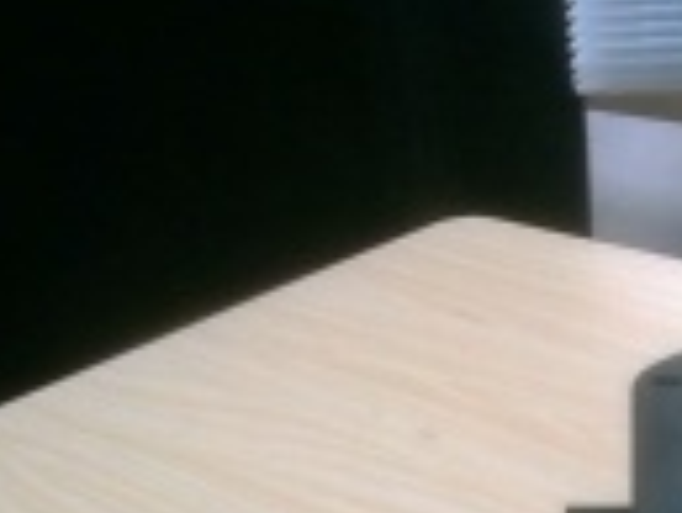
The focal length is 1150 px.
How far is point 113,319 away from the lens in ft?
4.684

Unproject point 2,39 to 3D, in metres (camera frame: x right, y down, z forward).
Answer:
(-0.320, -0.211, 1.294)

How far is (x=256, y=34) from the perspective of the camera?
58.63 inches

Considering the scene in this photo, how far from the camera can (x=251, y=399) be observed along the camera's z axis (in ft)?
1.720

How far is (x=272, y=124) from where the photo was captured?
152.6 cm

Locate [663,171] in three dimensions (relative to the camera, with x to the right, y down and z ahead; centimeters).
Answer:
(74.9, -20.5, 263.9)

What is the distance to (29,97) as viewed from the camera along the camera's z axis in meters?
1.319

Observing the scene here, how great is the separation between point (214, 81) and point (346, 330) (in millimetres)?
929

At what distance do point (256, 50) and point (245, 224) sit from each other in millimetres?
213

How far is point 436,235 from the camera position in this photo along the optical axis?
68.0 centimetres

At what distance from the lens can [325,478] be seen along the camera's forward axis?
1.473ft

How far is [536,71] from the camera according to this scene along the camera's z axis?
1462 millimetres

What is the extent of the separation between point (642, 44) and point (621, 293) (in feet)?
1.576

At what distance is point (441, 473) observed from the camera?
43.5 centimetres

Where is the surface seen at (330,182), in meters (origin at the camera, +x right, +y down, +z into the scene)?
(-0.006, -0.096, 1.595)
